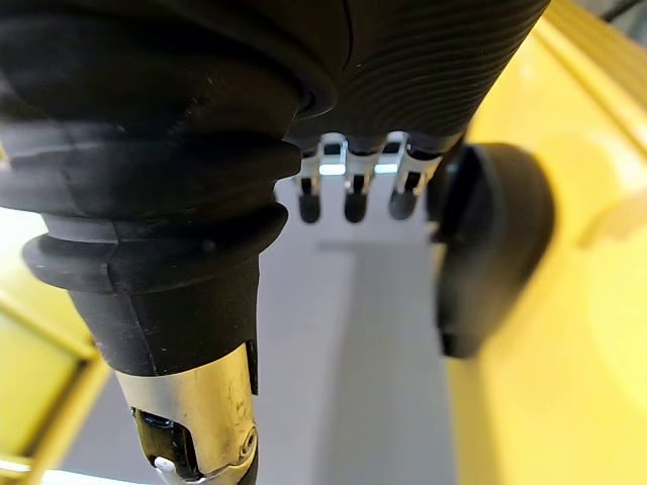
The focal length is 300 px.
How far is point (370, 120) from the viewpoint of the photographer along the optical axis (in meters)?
0.096

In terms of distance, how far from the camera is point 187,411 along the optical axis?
0.251 ft

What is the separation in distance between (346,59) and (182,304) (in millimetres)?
62

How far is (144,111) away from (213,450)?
0.278 feet

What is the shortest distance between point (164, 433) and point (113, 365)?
23 mm

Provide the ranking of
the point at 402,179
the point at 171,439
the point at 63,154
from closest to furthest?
the point at 63,154 < the point at 171,439 < the point at 402,179

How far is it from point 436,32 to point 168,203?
6.6 cm

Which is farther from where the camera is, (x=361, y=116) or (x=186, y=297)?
(x=361, y=116)

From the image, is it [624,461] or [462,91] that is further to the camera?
[624,461]

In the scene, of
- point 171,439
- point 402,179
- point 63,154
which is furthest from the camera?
point 402,179

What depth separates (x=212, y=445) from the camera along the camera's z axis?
0.084 meters

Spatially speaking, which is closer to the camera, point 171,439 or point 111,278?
point 111,278

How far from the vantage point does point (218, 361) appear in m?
0.074

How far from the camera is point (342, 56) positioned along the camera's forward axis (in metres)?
0.063

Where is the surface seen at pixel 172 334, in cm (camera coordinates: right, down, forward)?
(-3.1, 1.7, 6.6)

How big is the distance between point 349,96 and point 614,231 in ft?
0.821

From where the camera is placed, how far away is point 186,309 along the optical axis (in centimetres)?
6.4

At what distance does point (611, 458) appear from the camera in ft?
0.597

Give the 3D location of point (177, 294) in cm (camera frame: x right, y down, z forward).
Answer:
(-2.8, 0.8, 6.2)

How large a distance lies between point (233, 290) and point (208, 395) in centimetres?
3.0

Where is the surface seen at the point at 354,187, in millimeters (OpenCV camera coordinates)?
(24, -41, 184)

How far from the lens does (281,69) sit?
0.187 feet

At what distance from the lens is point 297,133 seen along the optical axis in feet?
0.340
